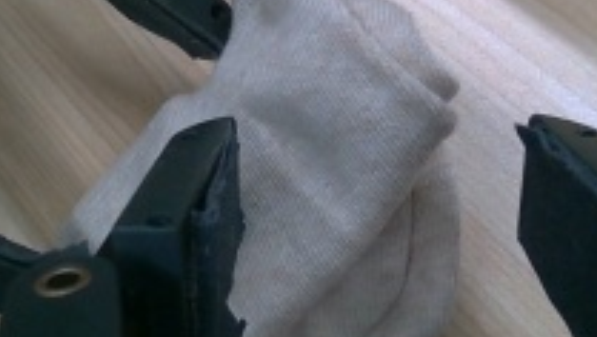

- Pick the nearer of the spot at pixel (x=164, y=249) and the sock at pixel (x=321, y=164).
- The spot at pixel (x=164, y=249)
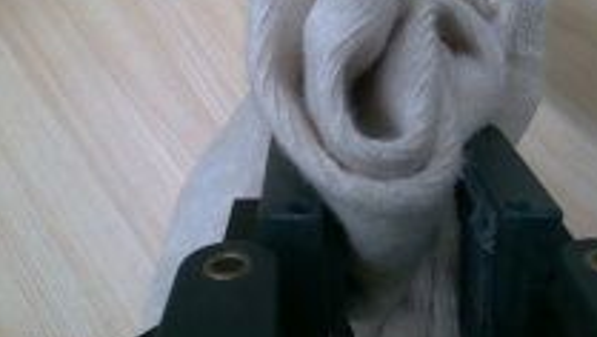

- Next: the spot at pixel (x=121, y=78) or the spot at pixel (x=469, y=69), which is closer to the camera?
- The spot at pixel (x=469, y=69)
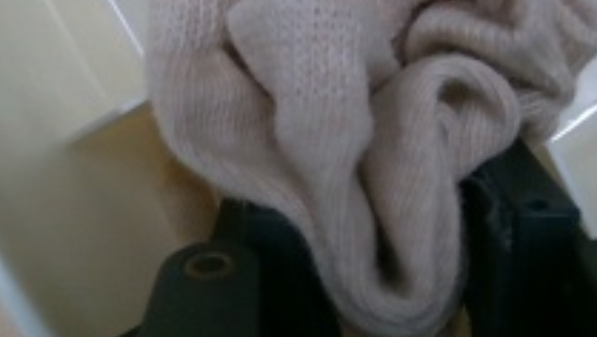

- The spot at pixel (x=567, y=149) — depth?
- ~145 millimeters
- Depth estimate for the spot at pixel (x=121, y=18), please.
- ~138 millimeters
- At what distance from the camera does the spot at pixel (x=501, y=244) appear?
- ~72 millimeters
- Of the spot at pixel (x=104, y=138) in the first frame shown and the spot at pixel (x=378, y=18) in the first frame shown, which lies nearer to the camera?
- The spot at pixel (x=378, y=18) in the first frame shown
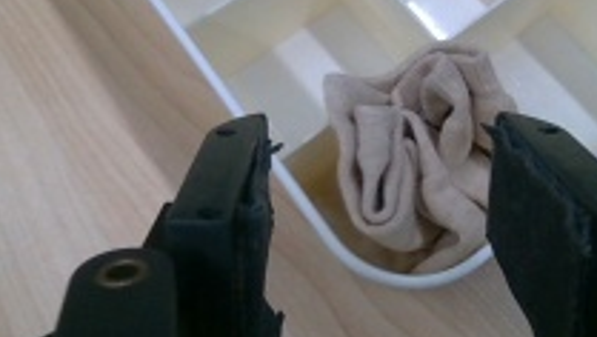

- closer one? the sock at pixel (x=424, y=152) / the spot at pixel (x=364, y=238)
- The sock at pixel (x=424, y=152)
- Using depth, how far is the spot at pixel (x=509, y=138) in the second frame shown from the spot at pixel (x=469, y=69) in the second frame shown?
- ~18 millimeters
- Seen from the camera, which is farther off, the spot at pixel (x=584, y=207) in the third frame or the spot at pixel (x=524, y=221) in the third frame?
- The spot at pixel (x=584, y=207) in the third frame
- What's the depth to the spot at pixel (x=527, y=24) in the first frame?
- ~151 millimeters
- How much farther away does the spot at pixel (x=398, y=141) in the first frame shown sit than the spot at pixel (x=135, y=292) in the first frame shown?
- ~21 millimeters
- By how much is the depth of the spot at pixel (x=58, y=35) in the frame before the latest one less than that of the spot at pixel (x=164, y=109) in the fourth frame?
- 130 millimeters
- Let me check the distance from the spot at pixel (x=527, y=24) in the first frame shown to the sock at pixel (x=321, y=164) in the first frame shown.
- ~89 millimeters
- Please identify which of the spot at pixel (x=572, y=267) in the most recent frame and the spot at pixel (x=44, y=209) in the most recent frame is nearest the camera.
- The spot at pixel (x=572, y=267) in the most recent frame
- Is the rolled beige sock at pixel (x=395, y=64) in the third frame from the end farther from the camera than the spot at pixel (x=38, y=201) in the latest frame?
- No
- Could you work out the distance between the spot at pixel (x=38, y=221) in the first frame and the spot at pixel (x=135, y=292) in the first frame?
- ~102 millimeters
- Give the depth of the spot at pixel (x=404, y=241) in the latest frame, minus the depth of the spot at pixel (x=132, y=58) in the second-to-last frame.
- 66 millimeters
